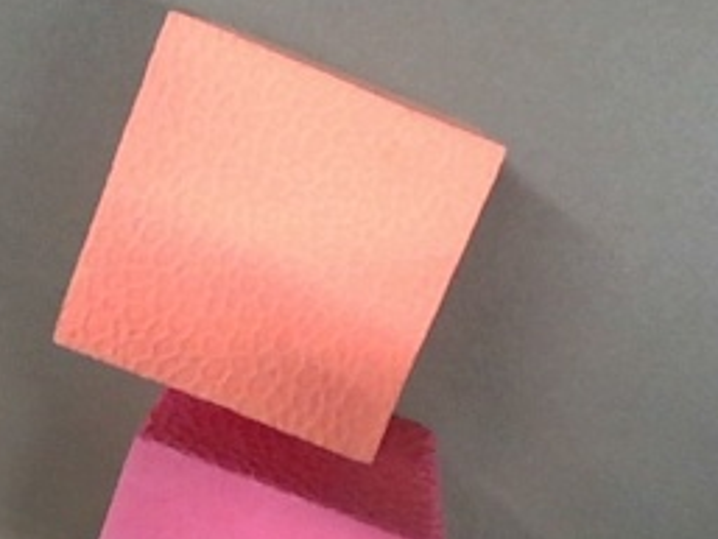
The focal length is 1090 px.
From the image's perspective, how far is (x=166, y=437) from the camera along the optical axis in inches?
7.64

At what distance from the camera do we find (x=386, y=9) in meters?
0.232

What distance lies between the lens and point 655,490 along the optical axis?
0.831ft

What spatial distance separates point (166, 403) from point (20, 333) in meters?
0.059

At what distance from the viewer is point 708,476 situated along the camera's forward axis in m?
0.252

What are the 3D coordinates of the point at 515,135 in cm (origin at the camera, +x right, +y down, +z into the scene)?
(3.4, -2.9, 23.7)

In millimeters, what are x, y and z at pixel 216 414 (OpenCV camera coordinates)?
(-28, 28, 209)

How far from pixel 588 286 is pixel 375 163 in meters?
0.085

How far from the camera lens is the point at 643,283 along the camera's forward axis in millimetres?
243

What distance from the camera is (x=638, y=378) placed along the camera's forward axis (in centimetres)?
24.8

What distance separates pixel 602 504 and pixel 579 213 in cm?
6.9

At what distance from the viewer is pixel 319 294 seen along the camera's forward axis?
0.182 m

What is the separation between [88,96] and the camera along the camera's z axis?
23.7 centimetres

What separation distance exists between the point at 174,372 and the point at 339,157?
46 millimetres

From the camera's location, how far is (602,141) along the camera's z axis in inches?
9.33

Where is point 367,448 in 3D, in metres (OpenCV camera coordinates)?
(0.001, 0.031, 0.188)

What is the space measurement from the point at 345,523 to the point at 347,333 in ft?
0.118

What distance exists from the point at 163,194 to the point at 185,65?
0.022 metres
